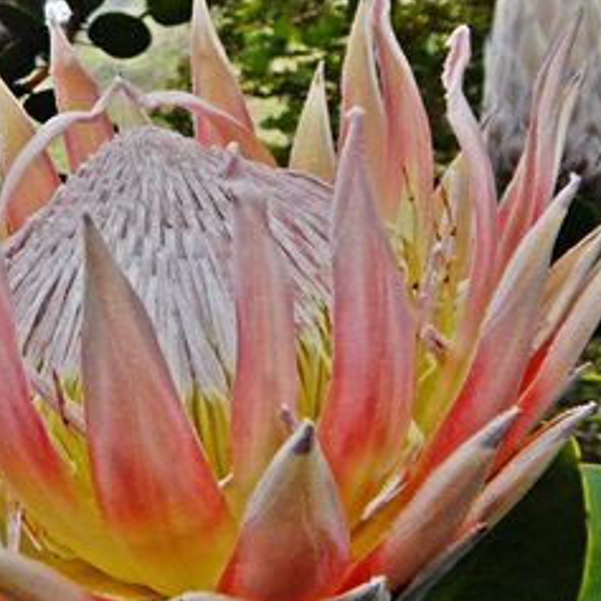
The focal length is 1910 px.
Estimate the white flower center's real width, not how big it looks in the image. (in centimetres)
About 8.0 cm
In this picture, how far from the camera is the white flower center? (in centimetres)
About 46.9 cm
